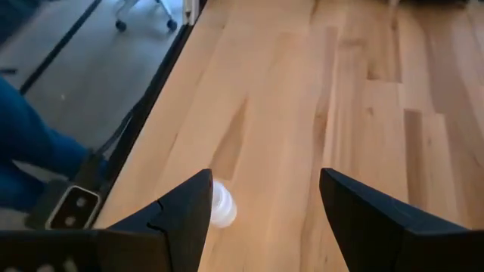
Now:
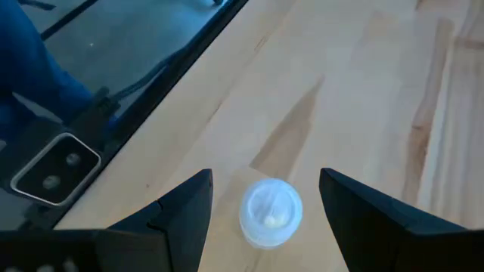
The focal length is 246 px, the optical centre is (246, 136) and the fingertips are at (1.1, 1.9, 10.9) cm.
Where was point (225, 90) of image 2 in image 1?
[179, 122]
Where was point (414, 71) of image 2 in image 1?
[312, 74]
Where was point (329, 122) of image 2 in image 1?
[256, 128]
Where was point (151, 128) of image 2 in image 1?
[132, 165]
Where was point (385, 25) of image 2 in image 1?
[288, 43]
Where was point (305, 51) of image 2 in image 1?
[233, 76]
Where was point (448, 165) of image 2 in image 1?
[341, 138]
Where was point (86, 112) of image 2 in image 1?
[82, 168]
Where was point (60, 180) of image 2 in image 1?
[75, 217]
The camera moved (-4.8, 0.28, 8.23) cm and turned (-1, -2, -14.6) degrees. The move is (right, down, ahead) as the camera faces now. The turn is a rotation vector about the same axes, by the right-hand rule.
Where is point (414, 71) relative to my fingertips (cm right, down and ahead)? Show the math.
Same point in image 1: (312, 74)
Lens distortion: small
With the camera's turn undone = (312, 74) rotated by (1, 2, 14.6) degrees = (336, 89)
Shift in x = 336 - 414 = -78 px
Pixels from centre = 336 - 246 = 90 px
Depth = (focal length × move right - pixels from centre × move ahead) / shift = (246 × (-4.8) - 90 × 8.23) / (-78) = (-1180.8 - 740.7) / (-78) = -1921.5 / (-78) = 24.6 cm
Right of the camera = (x - centre x) × depth / focal length = (414 - 246) × 24.6 / 246 = 16.8 cm
Down from the camera = (y - centre y) × depth / focal length = (71 - 136) × 24.6 / 246 = -6.5 cm
Offset = (right, down, depth) - fingertips = (16.8, -6.5, 24.6) - (1.1, 1.9, 10.9) = (15.7, -8.4, 13.7) cm
Between the fingers? no
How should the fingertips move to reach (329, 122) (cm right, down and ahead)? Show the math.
Same point in image 1: (256, 128)
Lens distortion: small
With the camera's turn undone = (256, 128) rotated by (1, 2, 14.6) degrees = (267, 128)
Shift in x = 267 - 329 = -62 px
Pixels from centre = 267 - 246 = 21 px
Depth = (focal length × move right - pixels from centre × move ahead) / shift = (246 × (-4.8) - 21 × 8.23) / (-62) = (-1180.8 - 172.83) / (-62) = -1353.63 / (-62) = 21.8 cm
Right of the camera = (x - centre x) × depth / focal length = (329 - 246) × 21.8 / 246 = 7.4 cm
Down from the camera = (y - centre y) × depth / focal length = (122 - 136) × 21.8 / 246 = -1.2 cm
Offset = (right, down, depth) - fingertips = (7.4, -1.2, 21.8) - (1.1, 1.9, 10.9) = (6.3, -3.1, 10.9) cm
Between the fingers? no
